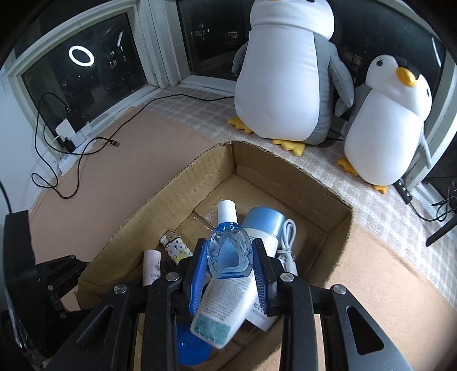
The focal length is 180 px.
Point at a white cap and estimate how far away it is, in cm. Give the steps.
Location: (226, 207)
Edge pixels: (218, 212), (236, 212)
Apparent size = 236 - 218 = 18 px
Physical size ≈ 1.3 cm
Distance from the camera = focal length · physical size / apparent size = 180 · 1.3 / 18 = 13.0 cm
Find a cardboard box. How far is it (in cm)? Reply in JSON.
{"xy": [238, 171], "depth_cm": 24.3}
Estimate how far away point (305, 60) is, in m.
0.159
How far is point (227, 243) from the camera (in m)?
0.113
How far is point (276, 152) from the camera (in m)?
0.277
